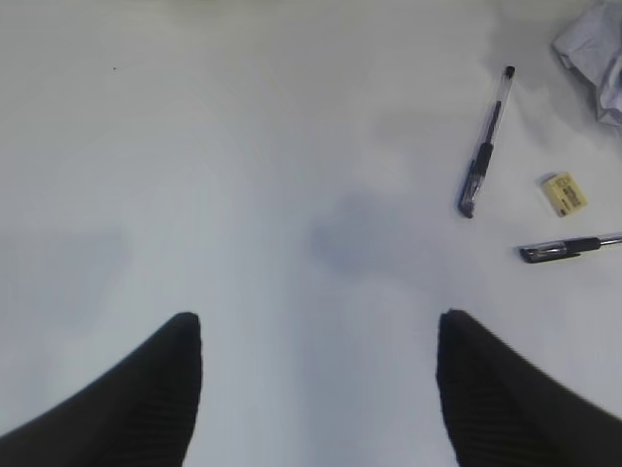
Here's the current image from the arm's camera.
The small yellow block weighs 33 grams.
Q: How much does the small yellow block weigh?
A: The small yellow block weighs 33 grams.
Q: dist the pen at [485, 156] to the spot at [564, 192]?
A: 7.1 centimeters.
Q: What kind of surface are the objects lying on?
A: They are lying on a smooth, pale, whitish surface.
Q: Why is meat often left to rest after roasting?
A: Resting helps the meat keep more of its juices when it is cut.
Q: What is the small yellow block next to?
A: The small yellow block is next to two pens.
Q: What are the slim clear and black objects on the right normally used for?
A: They are pens, which are normally used for writing.
